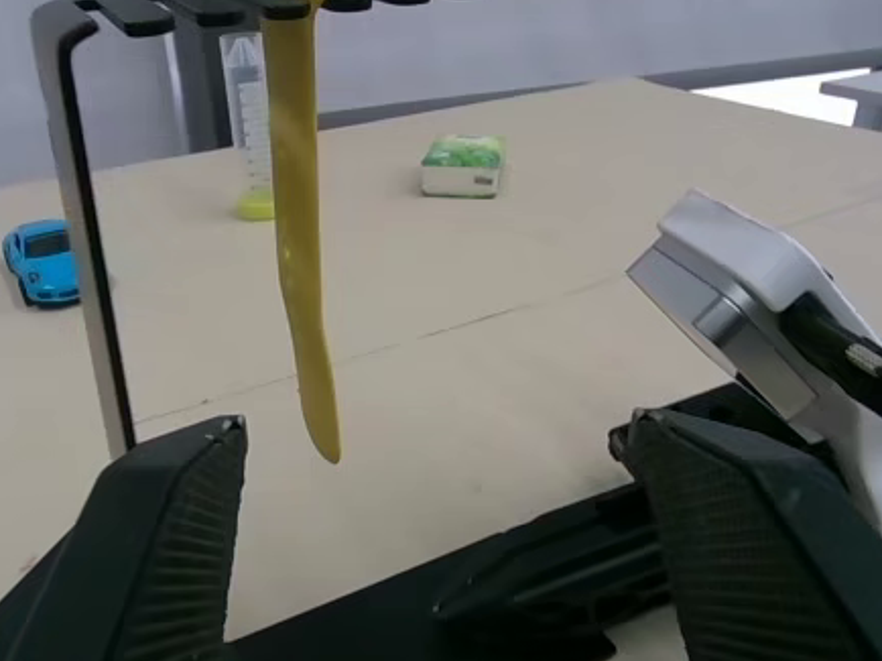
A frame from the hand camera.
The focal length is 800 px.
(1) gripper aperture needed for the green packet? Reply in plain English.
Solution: Just about 5.9 cm.
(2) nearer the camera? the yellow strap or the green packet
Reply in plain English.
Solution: The yellow strap, it seems.
